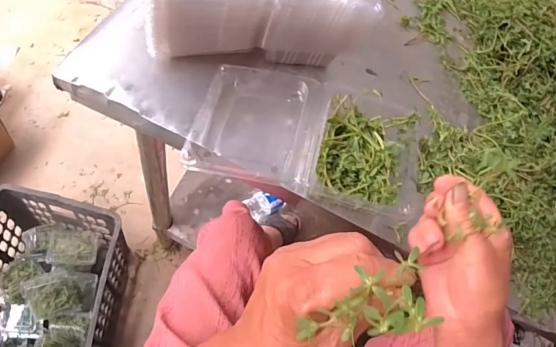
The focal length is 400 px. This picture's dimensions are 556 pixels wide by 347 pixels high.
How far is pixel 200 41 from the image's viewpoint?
1.326ft

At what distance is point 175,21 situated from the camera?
37.5 centimetres

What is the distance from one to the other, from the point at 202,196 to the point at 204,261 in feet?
1.82

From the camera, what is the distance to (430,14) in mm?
597

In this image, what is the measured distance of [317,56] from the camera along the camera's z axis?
1.482 feet

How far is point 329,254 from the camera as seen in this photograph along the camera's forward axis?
21.5 centimetres

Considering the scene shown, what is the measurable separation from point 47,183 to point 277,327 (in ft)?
3.92

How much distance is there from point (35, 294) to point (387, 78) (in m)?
0.88

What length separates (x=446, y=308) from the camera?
0.26 meters

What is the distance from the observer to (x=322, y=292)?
0.20 metres

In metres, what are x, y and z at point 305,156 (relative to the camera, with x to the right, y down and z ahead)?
(0.026, -0.016, 0.377)

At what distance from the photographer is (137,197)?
1167 millimetres

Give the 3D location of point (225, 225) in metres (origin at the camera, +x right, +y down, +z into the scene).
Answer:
(-0.071, 0.069, 0.532)

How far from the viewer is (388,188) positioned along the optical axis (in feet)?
1.28

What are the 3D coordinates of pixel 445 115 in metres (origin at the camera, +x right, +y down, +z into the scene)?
(0.226, -0.087, 0.509)
